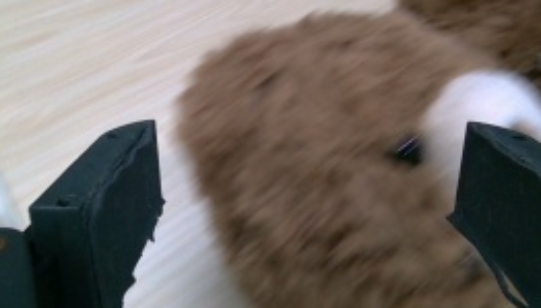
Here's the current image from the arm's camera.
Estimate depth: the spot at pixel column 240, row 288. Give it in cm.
Somewhere near 20.9 cm.
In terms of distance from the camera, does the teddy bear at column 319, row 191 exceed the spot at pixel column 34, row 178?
no
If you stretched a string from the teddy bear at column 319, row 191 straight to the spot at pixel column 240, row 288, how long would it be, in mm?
88 mm
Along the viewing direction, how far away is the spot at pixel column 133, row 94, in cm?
The depth is 27.0 cm.
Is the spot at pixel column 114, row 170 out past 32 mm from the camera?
yes
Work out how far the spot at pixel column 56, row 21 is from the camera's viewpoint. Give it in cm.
I'd say 30.3 cm.
